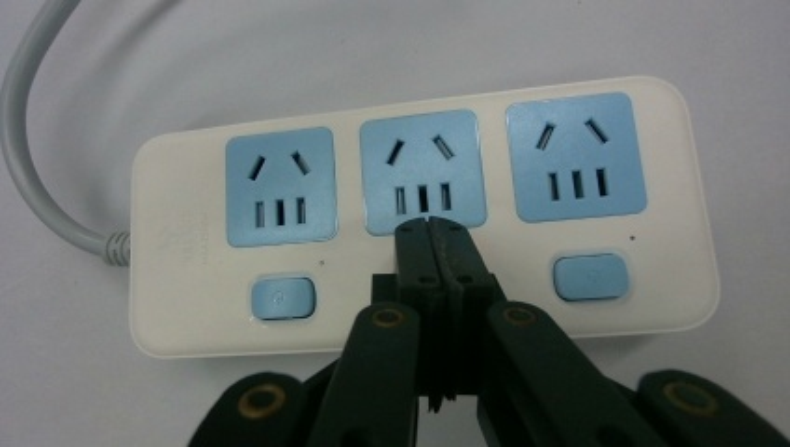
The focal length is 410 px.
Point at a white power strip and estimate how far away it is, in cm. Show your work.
Pixel: (259, 256)
Opposite edges: (132, 241), (703, 200)
Size in the image = sqrt((703 - 132)**2 + (241 - 200)**2) = 572 px
Real size ~ 16.4 cm
Distance from the camera = focal length * real size / size in the image = 410 * 16.4 / 572 = 11.8 cm
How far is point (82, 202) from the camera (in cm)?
16.3
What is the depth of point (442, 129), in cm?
11.6
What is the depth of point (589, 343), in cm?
13.1
